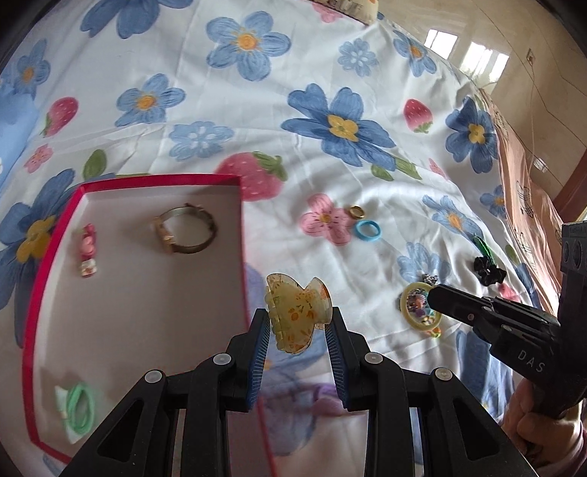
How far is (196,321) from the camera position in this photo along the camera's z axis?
0.549ft

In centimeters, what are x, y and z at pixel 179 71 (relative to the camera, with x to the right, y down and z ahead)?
(-22.7, -34.0, 34.0)

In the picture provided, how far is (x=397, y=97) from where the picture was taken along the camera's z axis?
0.520 m

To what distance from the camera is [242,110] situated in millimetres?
421

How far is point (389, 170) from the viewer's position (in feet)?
1.494

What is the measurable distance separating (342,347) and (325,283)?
0.147m

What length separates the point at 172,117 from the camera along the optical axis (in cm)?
35.7

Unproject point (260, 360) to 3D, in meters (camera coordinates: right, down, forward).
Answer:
(-0.014, 0.049, 0.085)

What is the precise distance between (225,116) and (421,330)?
47.3cm

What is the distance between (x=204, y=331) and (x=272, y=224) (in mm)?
154

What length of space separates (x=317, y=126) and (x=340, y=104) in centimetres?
10.7

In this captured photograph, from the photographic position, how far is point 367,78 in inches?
18.80

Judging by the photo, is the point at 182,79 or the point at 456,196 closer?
the point at 182,79

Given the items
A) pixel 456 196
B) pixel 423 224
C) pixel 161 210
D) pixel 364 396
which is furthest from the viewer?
pixel 456 196

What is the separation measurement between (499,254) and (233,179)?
56.5 centimetres

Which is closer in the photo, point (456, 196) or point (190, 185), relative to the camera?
point (190, 185)

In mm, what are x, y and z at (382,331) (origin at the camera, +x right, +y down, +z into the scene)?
(88, 91, 209)

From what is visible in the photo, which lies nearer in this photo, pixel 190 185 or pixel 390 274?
pixel 190 185

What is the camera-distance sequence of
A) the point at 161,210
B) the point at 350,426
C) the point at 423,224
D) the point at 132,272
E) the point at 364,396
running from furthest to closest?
the point at 423,224, the point at 161,210, the point at 132,272, the point at 350,426, the point at 364,396

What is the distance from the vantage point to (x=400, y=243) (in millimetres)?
310

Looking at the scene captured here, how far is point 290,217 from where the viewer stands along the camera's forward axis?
0.977 feet

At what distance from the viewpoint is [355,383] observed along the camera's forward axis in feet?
0.222

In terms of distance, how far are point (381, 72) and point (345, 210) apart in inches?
17.73
